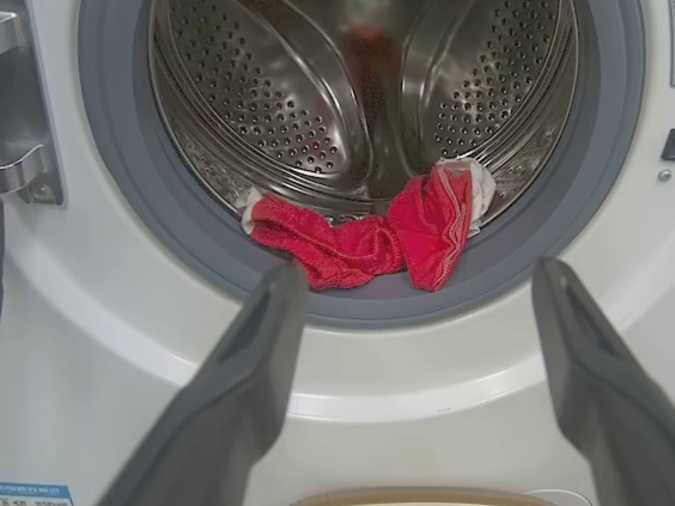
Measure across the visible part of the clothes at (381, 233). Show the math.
Real size ≈ 16.0 cm
Opposite edges: (275, 249), (478, 219)
Apparent size = √((478 - 275)² + (249 - 219)²) = 205 px
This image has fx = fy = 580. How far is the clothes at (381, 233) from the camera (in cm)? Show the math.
Distance from the camera = focal length · real size / apparent size = 580 · 16.0 / 205 = 45.3 cm
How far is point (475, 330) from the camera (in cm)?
43.4
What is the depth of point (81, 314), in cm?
37.8
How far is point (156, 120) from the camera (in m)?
0.368
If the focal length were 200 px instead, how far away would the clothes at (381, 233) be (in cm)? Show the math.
Distance from the camera = focal length · real size / apparent size = 200 · 16.0 / 205 = 15.6 cm
